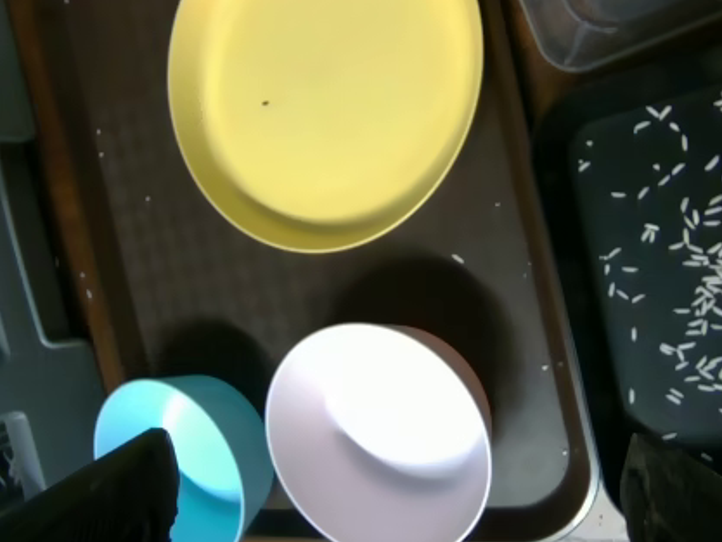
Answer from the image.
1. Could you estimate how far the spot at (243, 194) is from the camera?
0.333 metres
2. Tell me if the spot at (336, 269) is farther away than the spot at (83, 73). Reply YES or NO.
NO
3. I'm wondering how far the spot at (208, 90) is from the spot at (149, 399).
0.192 metres
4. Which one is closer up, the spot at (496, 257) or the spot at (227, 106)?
the spot at (496, 257)
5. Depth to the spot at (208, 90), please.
0.334 metres
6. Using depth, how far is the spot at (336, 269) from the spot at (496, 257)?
0.091 metres
